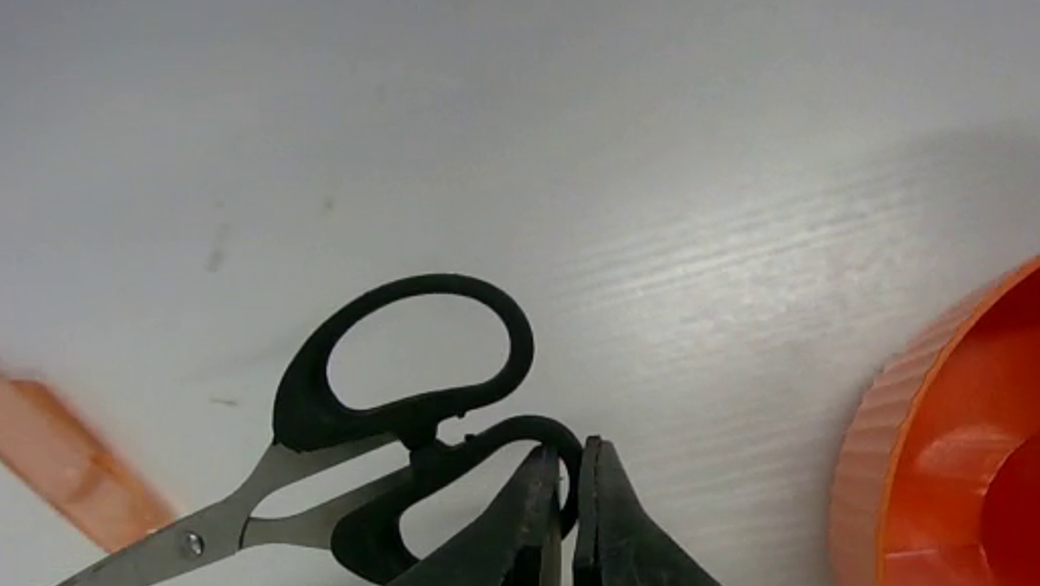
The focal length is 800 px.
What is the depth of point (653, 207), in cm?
26.4
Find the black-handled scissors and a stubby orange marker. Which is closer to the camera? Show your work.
Black-handled scissors: at (321, 432), depth ≈ 14.9 cm
Stubby orange marker: at (27, 428), depth ≈ 27.3 cm
Compare the depths: 14.9 < 27.3
Closer to the camera: black-handled scissors
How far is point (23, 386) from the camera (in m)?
0.28
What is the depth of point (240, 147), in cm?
28.3
